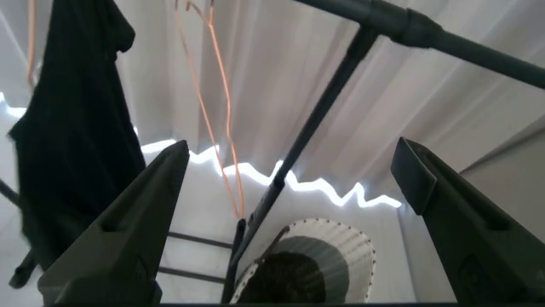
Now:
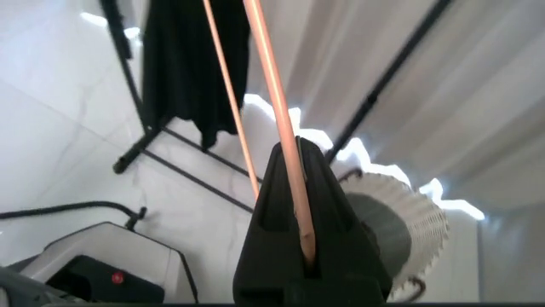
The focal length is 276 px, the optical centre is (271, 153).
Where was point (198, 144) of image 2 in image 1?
hidden
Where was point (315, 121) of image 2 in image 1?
[236, 157]
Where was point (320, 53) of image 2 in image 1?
[223, 99]
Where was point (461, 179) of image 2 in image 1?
[377, 179]
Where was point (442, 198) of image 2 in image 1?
[365, 198]
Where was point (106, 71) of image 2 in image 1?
out of view
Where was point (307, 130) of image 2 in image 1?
[232, 166]
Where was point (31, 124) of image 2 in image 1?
out of view
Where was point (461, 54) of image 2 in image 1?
[350, 87]
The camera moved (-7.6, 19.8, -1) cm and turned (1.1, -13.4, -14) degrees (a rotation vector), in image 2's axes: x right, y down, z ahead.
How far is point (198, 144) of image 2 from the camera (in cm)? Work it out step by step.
In image 1: hidden, so can't triangulate
Estimated depth: about 123.6 cm
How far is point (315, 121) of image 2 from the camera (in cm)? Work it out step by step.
In image 1: (236, 157)
Lens distortion: small
Corrected for the turn = (236, 157) rotated by (-1.1, 13.4, 14) degrees = (300, 162)
Disparity in y = 162 - 121 = 41 px
Pixels from centre = 162 - 153 = 9 px
Depth = (focal length * move down - pixels from centre * move ahead) / disparity = (276 * 19.8 - 9 * (-1)) / 41 = (5464.8 - (-9)) / 41 = 5473.8 / 41 = 133.5 cm
